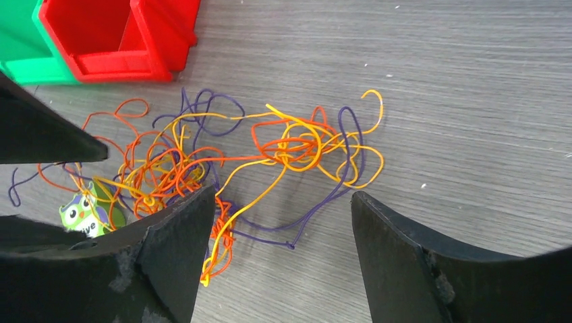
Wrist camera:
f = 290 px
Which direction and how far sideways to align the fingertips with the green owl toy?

Left by 20.1 cm

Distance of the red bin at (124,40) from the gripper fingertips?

31.2 cm

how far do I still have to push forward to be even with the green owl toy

5.6 cm

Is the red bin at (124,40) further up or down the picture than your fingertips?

Up

